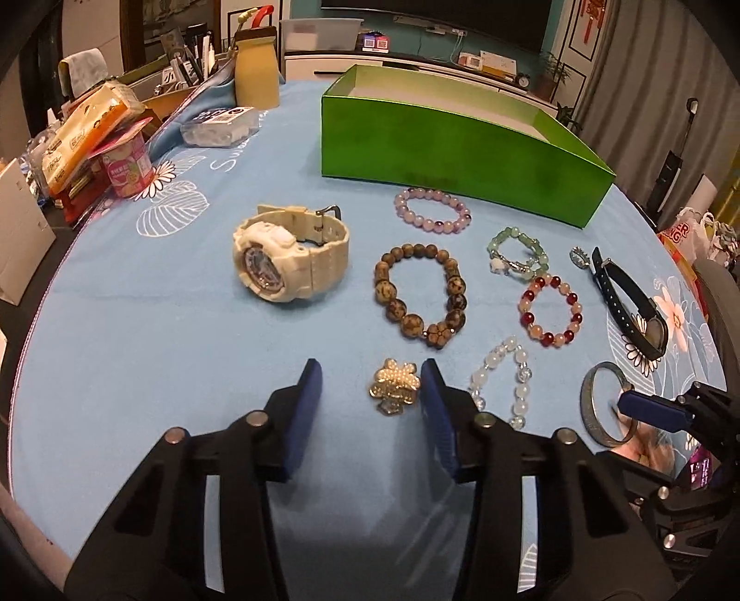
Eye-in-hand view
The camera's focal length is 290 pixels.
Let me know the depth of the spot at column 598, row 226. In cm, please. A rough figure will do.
Somewhere near 25 cm.

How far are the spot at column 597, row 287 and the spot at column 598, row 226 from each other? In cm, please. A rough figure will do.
Approximately 12 cm.

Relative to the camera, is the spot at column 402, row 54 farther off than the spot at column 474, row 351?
yep

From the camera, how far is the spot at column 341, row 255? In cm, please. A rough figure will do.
The depth is 14 cm.

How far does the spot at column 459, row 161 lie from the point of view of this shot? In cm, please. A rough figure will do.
Estimated at 20 cm.

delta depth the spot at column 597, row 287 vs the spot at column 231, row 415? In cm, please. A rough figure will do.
The spot at column 597, row 287 is farther by 8 cm.

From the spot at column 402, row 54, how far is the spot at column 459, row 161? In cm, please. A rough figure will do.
It's about 193 cm.

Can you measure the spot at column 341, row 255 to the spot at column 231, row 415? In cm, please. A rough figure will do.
Around 10 cm, point to point.

